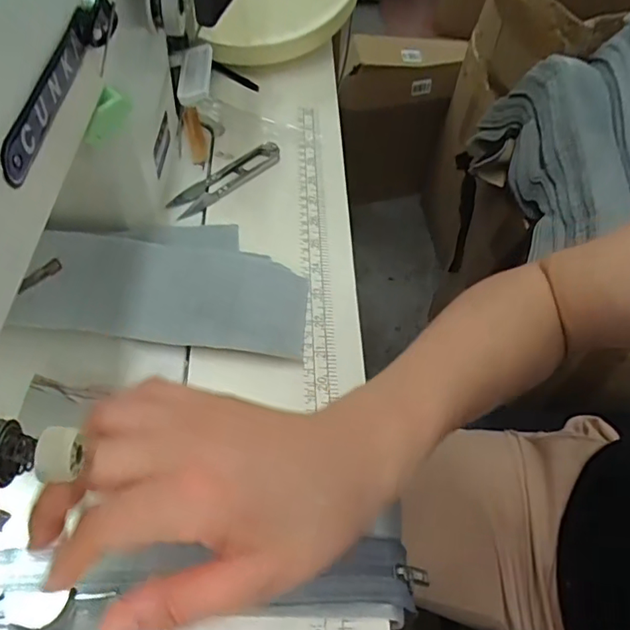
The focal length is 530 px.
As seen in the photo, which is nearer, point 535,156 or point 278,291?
point 278,291

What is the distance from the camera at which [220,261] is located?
1.258ft

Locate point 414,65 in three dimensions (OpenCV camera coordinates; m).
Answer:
(0.207, -0.516, 1.088)

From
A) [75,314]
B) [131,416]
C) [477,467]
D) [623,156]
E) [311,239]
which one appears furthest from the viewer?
[623,156]

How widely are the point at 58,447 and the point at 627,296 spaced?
1.000ft

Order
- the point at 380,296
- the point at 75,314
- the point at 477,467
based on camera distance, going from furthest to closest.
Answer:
the point at 380,296, the point at 477,467, the point at 75,314

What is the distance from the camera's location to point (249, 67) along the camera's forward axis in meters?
0.531

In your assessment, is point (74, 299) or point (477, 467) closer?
point (74, 299)

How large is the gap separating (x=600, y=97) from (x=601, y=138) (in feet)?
0.253

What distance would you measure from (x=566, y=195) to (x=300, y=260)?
1.502 ft

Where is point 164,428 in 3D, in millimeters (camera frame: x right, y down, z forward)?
(-65, 49, 228)

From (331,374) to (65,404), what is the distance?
0.170 metres

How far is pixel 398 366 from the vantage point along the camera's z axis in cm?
30.0

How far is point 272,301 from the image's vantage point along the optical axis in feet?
1.213

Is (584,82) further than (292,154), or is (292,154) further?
(584,82)

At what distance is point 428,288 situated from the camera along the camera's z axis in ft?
4.051

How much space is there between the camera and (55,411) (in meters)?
0.322

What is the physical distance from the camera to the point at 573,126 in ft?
2.308

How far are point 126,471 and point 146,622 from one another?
0.199ft

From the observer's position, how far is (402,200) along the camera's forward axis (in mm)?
1406

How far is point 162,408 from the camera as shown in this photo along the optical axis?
23.9cm

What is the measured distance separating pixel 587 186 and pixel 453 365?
0.466 m

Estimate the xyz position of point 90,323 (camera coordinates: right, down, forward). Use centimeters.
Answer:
(-14.9, 0.6, 34.8)
